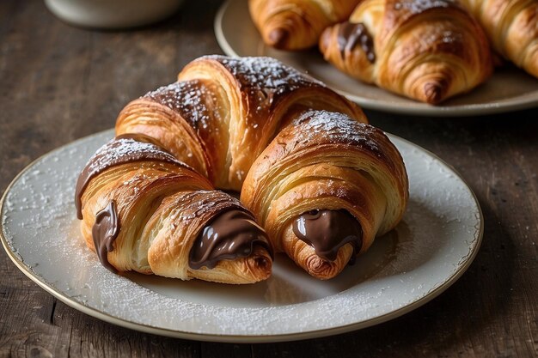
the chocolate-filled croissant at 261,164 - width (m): 0.14
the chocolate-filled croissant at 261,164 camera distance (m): 0.56
